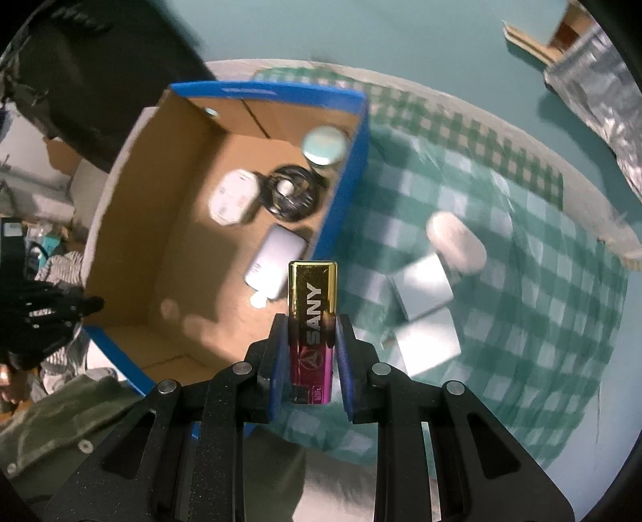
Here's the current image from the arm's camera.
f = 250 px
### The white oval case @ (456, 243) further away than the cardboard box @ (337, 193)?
yes

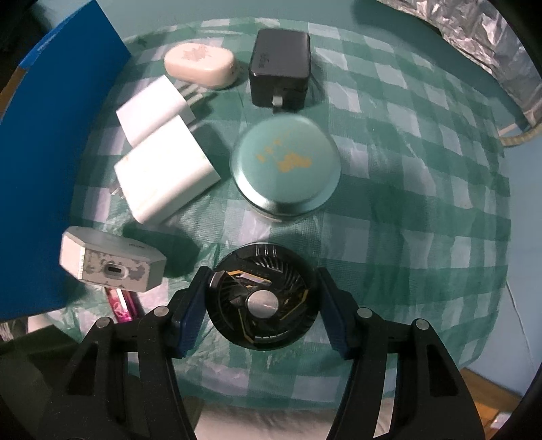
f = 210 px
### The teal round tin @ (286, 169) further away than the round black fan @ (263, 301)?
no

